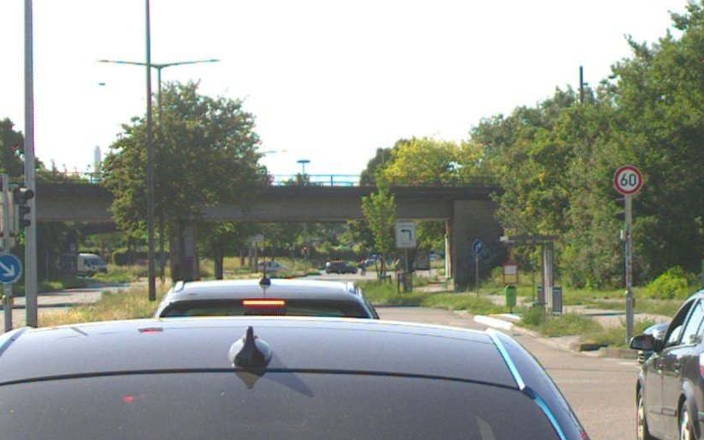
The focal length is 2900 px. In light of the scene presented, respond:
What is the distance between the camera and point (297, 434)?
203 inches

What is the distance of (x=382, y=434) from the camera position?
5185 millimetres

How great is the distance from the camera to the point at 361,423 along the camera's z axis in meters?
5.15

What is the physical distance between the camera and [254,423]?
5096mm
